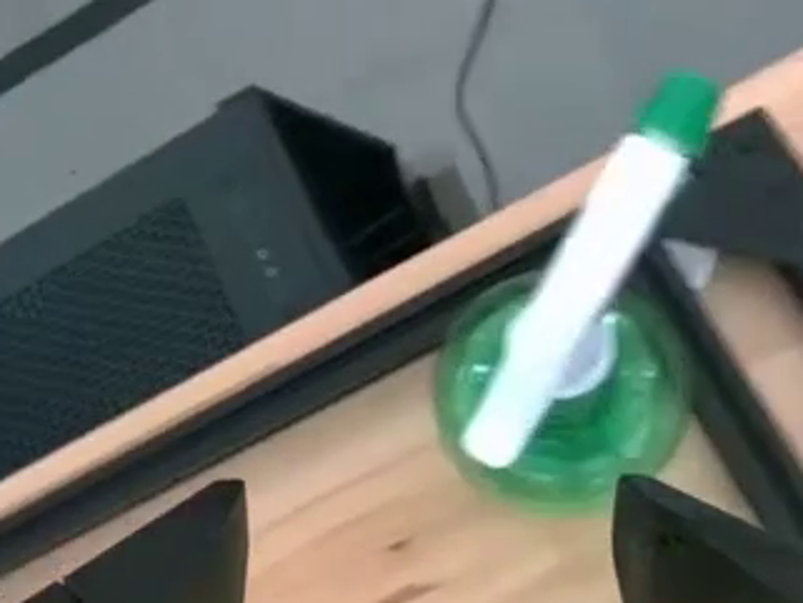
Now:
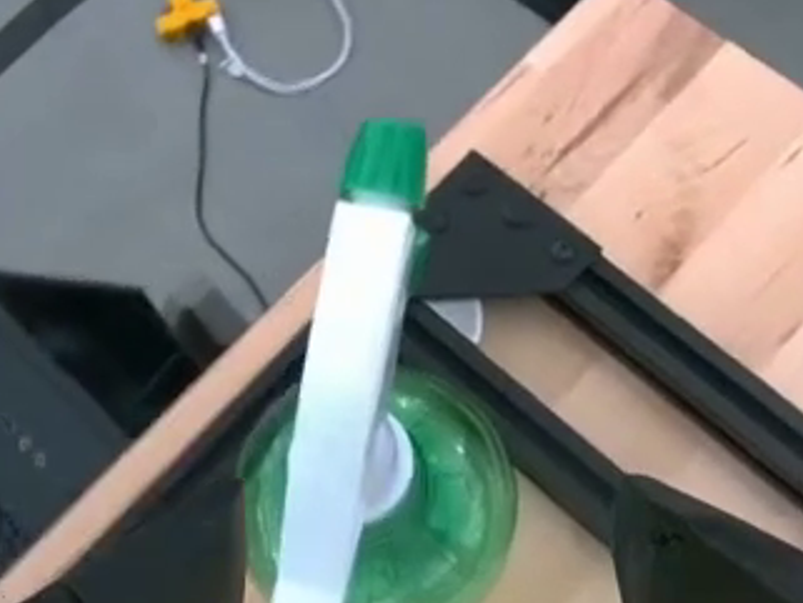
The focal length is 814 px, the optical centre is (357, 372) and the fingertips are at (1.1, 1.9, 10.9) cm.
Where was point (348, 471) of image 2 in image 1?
[558, 350]
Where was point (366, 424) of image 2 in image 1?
[585, 317]
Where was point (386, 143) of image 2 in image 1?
[687, 94]
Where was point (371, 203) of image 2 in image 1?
[656, 142]
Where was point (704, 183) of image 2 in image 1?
out of view
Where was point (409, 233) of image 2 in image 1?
[679, 178]
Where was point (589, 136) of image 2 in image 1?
out of view
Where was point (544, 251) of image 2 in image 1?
[793, 224]
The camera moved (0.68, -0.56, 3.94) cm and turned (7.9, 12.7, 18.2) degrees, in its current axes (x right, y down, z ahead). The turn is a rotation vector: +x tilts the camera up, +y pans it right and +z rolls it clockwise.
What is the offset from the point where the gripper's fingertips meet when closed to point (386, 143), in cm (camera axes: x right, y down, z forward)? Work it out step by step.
Same point in image 1: (687, 94)
Lens distortion: small, but there's too little parallax to triangulate reliably
Depth by eye ~ 14.3 cm
Right of the camera = (x - centre x) * depth / focal length = (386 - 357) * 14.3 / 814 = 0.5 cm
Down from the camera = (y - centre y) * depth / focal length = (143 - 372) * 14.3 / 814 = -4.0 cm
Offset = (right, down, depth) - fingertips = (0.5, -4.0, 14.3) - (1.1, 1.9, 10.9) = (-0.6, -5.9, 3.4) cm
Would closing now pinch that exact spot? no
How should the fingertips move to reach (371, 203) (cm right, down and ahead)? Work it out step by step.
Same point in image 1: (656, 142)
Lens distortion: small
Without the rotation = (656, 142) rotated by (-7.9, -12.7, -18.2) degrees = (398, 218)
Shift in x = 398 - 371 = 27 px
Pixels from centre = 398 - 357 = 41 px
Depth = (focal length * move right - pixels from centre * move ahead) / shift = (814 * 0.68 - 41 * 3.94) / 27 = (553.52 - 161.54) / 27 = 391.98 / 27 = 14.5 cm
Right of the camera = (x - centre x) * depth / focal length = (371 - 357) * 14.5 / 814 = 0.2 cm
Down from the camera = (y - centre y) * depth / focal length = (203 - 372) * 14.5 / 814 = -3.0 cm
Offset = (right, down, depth) - fingertips = (0.2, -3.0, 14.5) - (1.1, 1.9, 10.9) = (-0.9, -4.9, 3.6) cm
Would closing now pinch that exact spot? no
